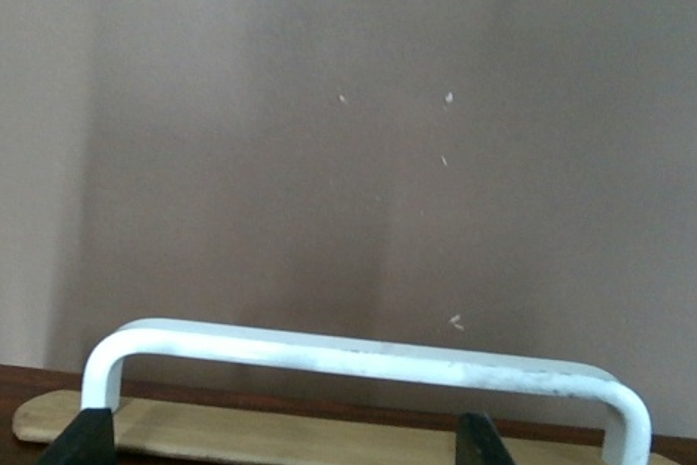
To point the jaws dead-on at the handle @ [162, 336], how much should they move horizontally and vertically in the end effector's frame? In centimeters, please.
Left by 3.9 centimeters, up by 2.6 centimeters
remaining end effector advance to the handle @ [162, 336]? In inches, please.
Approx. 0.6 inches
